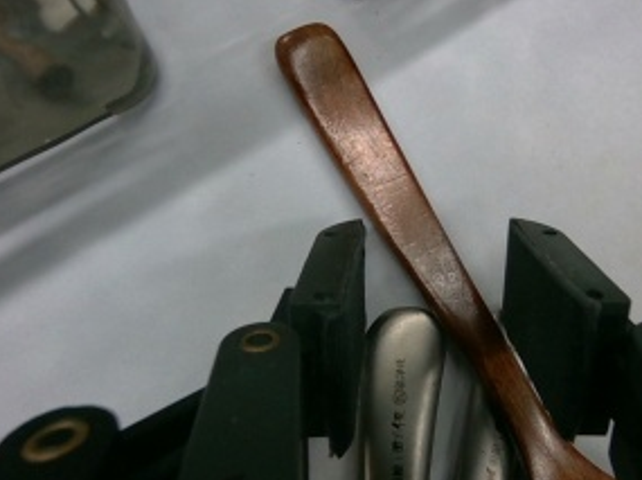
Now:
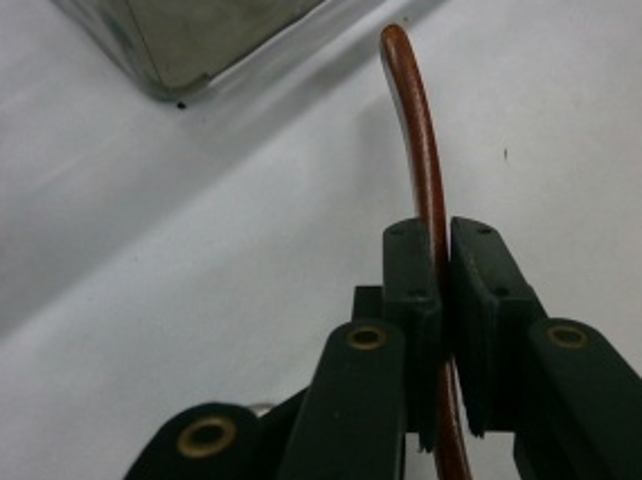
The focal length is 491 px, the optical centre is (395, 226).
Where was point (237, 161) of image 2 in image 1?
[406, 59]
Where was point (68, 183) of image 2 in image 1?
[240, 56]
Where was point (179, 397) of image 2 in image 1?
hidden
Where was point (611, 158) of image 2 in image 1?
out of view
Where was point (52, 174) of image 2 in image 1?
[226, 45]
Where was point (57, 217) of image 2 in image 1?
[227, 88]
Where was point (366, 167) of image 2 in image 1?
[535, 86]
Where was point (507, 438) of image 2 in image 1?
out of view
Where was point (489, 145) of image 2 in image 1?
out of view
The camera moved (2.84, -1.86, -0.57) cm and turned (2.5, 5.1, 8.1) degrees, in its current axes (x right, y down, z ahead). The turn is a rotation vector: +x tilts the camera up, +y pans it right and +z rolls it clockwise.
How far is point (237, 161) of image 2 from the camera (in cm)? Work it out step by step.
Same point in image 1: (406, 59)
Lens distortion: small
Corrected for the turn = (406, 59) rotated by (-2.5, -5.1, -8.1) degrees = (341, 85)
Parallax in x = 341 - 237 = 104 px
Pixels from centre = 341 - 395 = -54 px
Depth = (focal length · move right - pixels from centre · move ahead) / parallax = (491 · 2.84 - (-54) · (-0.57)) / 104 = (1394.44 - 30.78) / 104 = 1363.66 / 104 = 13.1 cm
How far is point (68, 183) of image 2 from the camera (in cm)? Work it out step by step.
Same point in image 1: (240, 56)
Lens distortion: small
Corrected for the turn = (240, 56) rotated by (-2.5, -5.1, -8.1) degrees = (171, 101)
Parallax in x = 171 - 68 = 103 px
Pixels from centre = 171 - 395 = -224 px
Depth = (focal length · move right - pixels from centre · move ahead) / parallax = (491 · 2.84 - (-224) · (-0.57)) / 103 = (1394.44 - 127.68) / 103 = 1266.76 / 103 = 12.3 cm
